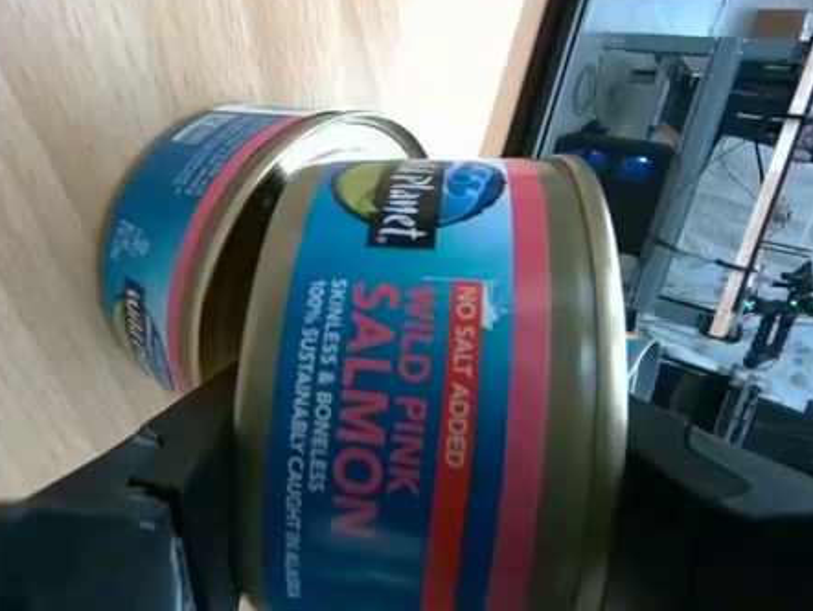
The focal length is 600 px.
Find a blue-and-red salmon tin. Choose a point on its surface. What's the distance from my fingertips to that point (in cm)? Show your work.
Where the fingertips would meet: pixel (387, 379), depth ≈ 10.9 cm
Blue-and-red salmon tin: pixel (431, 418), depth ≈ 7.5 cm
Ahead = object depth - fingertip depth = 7.5 - 10.9 = -3.4 cm
Right of the fingertips ≈ 0.2 cm
Down from the fingertips ≈ -0.1 cm
Straight-line distance = sqrt(ahead^2 + right^2 + down^2) = sqrt((-3.4)^2 + 0.2^2 + (-0.1)^2) = 3.4 cm
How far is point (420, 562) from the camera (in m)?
0.08
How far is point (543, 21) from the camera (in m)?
0.37
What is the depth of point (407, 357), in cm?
7.7
